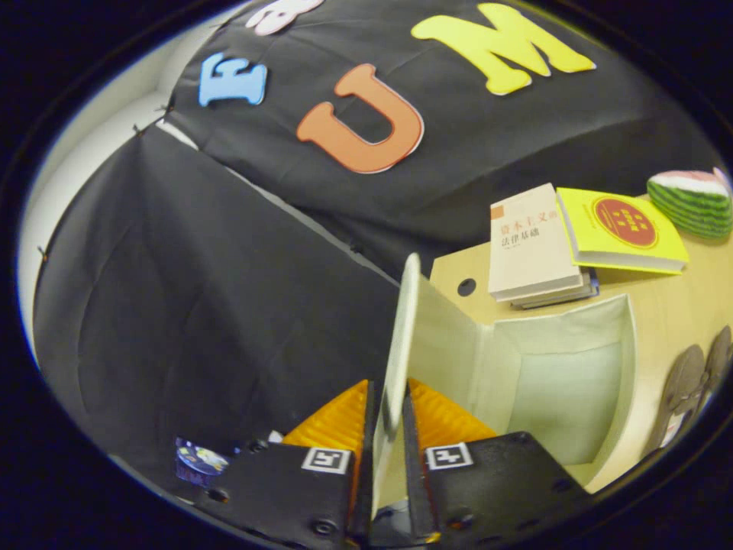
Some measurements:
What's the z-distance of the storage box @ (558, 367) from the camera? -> 295 mm
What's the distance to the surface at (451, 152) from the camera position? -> 511 mm
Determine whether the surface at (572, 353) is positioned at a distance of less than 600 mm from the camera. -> yes
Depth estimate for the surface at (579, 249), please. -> 254 mm
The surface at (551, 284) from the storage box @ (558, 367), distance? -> 169 mm
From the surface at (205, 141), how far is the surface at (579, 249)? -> 1226 mm
